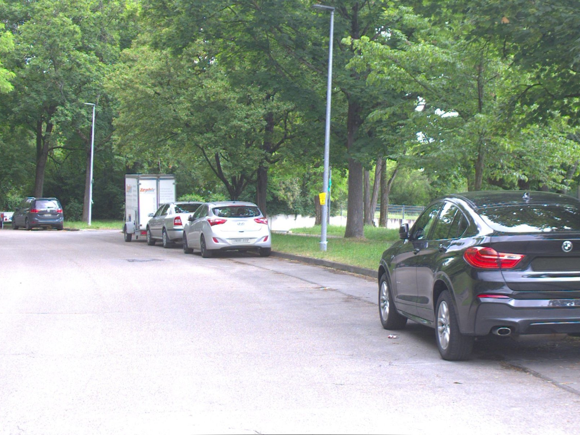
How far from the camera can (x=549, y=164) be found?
24427 millimetres

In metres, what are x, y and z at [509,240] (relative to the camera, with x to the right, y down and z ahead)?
(1.98, 0.20, 11.22)

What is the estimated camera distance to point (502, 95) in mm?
25743

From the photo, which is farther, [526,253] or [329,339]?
[329,339]

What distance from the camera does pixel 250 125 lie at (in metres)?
41.2

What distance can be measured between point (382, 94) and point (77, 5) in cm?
3347

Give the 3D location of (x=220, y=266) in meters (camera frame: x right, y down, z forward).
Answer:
(-1.64, 1.15, 29.44)

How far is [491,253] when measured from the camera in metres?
11.3

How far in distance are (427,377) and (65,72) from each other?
176ft

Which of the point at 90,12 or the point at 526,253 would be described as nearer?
the point at 526,253

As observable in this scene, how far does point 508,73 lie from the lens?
23.1m

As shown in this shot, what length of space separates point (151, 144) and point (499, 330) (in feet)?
128

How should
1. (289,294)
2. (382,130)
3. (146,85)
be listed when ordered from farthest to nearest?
(146,85), (382,130), (289,294)

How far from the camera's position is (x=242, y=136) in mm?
41474

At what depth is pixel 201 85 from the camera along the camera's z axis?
51.5m

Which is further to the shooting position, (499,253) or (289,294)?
(289,294)

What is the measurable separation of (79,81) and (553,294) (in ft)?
216

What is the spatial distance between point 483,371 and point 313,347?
2385 mm

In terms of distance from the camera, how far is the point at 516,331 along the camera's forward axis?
1128 cm

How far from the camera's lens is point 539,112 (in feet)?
70.8

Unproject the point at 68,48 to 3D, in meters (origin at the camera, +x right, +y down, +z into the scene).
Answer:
(-10.83, -8.20, 60.74)

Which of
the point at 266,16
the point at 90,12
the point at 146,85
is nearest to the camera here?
the point at 266,16

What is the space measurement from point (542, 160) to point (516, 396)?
15.3 metres
